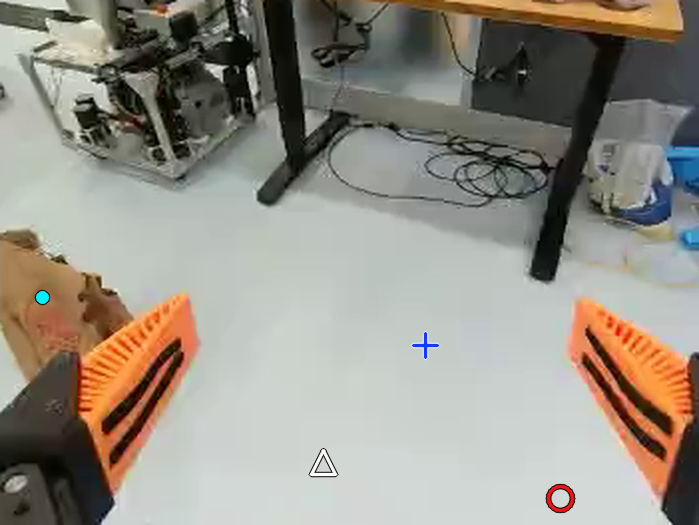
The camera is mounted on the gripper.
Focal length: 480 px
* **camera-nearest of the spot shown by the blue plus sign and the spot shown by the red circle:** The spot shown by the red circle.
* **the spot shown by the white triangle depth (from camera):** 0.997 m.
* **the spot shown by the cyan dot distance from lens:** 1.031 m.
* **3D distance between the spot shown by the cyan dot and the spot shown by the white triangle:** 0.664 m.
